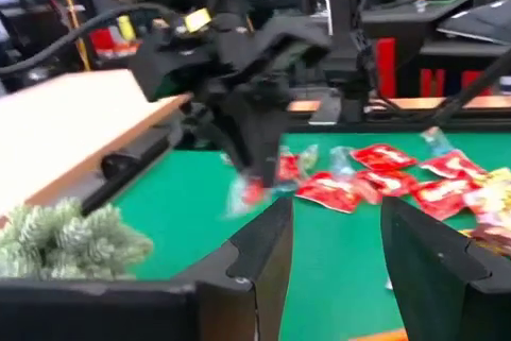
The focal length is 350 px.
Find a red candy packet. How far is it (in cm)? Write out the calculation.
Pixel: (333, 192)
Endpoints: (305, 181), (360, 201)
Apparent size = sqrt((360 - 305)^2 + (201 - 181)^2) = 59 px
Real size: about 8.6 cm
Distance from the camera = focal length * real size / apparent size = 350 * 8.6 / 59 = 51.0 cm
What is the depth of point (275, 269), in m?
0.078
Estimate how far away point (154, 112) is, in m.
0.819
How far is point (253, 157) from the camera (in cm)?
27.6
